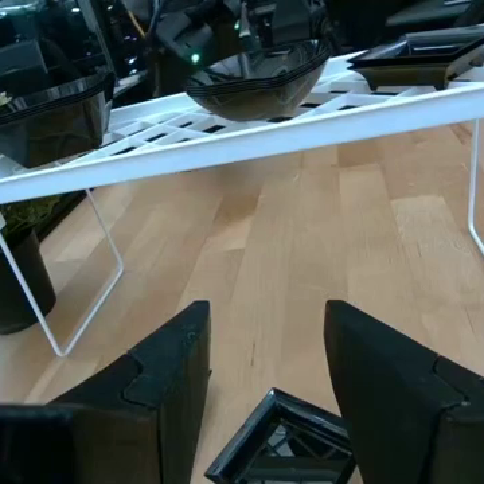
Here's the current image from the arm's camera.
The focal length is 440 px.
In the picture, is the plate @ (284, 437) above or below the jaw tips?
below
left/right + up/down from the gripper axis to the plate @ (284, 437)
right by 0.021m, then down by 0.123m
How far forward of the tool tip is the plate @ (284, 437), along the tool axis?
0.090m
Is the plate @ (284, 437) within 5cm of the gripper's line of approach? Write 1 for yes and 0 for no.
0
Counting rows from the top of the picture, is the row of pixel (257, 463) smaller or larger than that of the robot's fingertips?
larger
